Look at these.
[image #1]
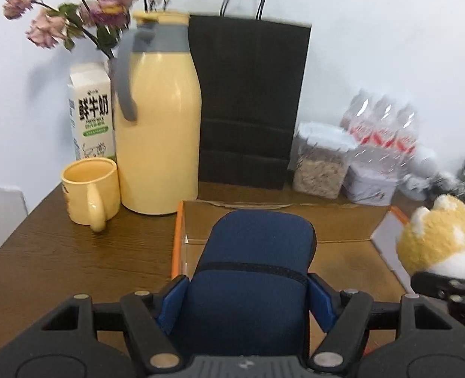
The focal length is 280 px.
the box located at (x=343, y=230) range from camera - 0.396 m
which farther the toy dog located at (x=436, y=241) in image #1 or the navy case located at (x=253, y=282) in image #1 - the toy dog
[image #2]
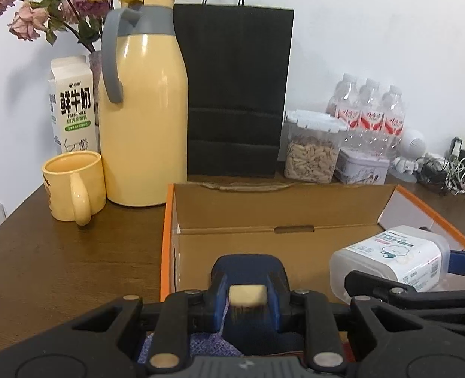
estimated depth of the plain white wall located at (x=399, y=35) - 0.526 m
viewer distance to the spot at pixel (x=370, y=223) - 0.400 m
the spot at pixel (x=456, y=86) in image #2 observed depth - 0.572 m
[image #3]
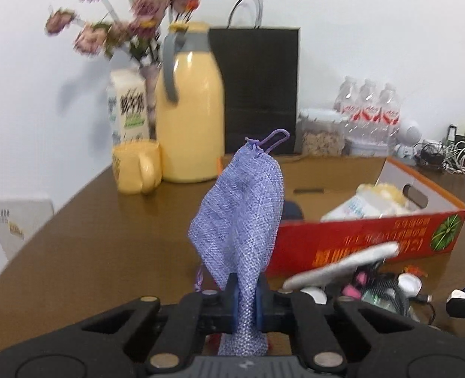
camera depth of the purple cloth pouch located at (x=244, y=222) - 0.144 m
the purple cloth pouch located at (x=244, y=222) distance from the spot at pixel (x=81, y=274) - 0.252 m
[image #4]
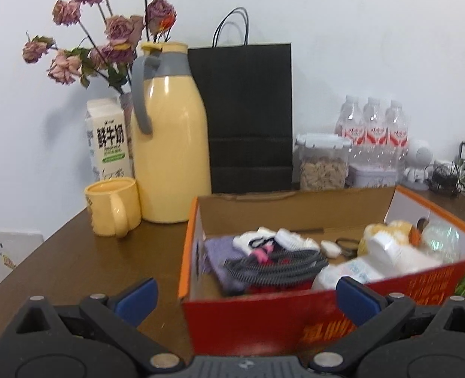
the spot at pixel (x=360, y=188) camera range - 0.410 m
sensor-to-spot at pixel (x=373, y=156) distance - 0.630 m
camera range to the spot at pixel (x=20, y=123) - 0.703 m
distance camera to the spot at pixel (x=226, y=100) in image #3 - 0.641 m
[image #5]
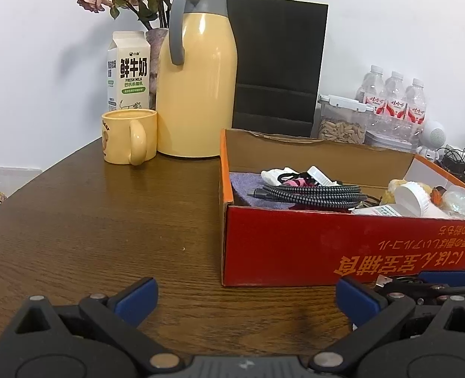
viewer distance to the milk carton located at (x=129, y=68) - 0.494 m
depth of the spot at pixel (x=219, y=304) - 0.191 m
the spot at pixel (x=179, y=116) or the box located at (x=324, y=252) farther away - the spot at pixel (x=179, y=116)
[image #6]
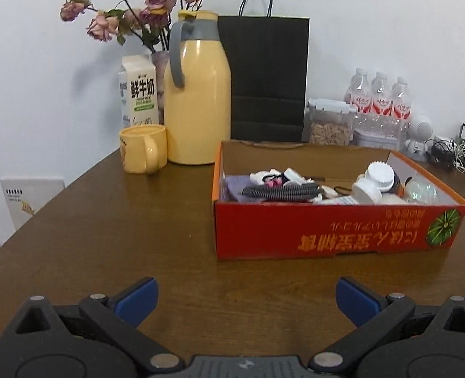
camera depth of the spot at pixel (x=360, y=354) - 0.057 m
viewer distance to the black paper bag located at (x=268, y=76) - 0.616 m
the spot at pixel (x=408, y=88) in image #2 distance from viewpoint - 0.585 m
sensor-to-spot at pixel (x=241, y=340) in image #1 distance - 0.110 m
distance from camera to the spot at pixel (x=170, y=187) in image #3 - 0.534 m
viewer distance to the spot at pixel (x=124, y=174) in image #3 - 0.494 m
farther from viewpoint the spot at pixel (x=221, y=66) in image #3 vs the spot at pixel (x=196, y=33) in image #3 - the spot at pixel (x=221, y=66) in image #3
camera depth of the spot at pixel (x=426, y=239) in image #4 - 0.257 m
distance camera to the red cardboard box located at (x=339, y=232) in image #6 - 0.278 m
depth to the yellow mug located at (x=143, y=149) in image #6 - 0.502 m
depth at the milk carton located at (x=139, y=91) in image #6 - 0.594 m
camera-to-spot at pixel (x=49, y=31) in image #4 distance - 0.615 m
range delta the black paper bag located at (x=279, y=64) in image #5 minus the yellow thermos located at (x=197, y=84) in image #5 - 0.108 m
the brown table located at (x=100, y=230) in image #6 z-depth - 0.348 m
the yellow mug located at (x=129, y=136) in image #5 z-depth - 0.406 m
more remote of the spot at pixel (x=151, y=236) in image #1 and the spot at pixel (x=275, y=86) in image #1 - the spot at pixel (x=275, y=86) in image #1
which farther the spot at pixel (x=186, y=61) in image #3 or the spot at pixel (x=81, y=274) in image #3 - the spot at pixel (x=186, y=61) in image #3
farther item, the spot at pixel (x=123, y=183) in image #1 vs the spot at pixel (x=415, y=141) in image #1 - the spot at pixel (x=415, y=141) in image #1
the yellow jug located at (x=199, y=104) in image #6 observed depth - 0.520 m
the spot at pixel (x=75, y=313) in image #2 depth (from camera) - 0.218 m
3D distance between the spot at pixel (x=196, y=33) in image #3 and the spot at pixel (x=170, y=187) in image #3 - 0.302 m
